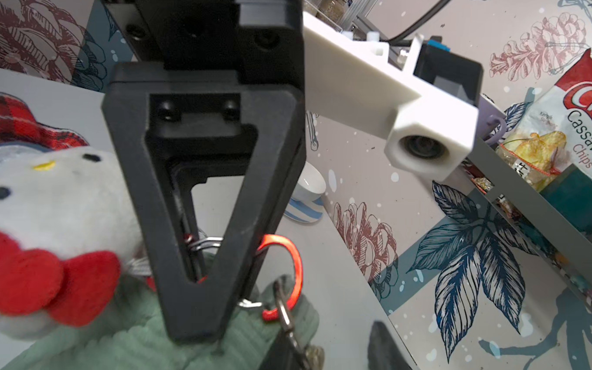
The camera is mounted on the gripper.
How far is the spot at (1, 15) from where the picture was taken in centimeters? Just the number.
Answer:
56.2
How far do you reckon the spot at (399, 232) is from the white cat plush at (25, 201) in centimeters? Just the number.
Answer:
73.1
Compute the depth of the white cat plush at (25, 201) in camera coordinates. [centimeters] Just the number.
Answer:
9.0
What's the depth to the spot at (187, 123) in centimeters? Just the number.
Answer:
10.8
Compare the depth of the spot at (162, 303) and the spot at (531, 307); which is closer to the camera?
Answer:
spot at (162, 303)
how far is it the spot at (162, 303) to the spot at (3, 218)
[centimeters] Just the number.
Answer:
4.4
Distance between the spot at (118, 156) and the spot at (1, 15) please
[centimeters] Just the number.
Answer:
69.4
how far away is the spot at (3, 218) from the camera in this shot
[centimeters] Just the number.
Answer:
8.6
